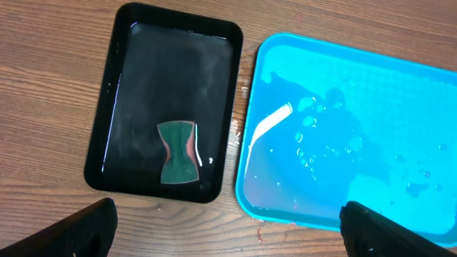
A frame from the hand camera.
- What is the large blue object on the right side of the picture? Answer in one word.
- Tray
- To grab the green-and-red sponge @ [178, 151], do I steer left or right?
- left
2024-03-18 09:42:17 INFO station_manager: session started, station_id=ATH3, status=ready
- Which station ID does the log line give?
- ATH3
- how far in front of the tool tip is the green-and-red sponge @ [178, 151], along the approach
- approx. 216 millimeters
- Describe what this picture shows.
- A black tray holding a small green object with pinkish edges sits beside a bright blue tray on a wood-grain surface, with dark gripper fingers at the lower corners.
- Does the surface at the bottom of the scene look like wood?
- Yes, it does.
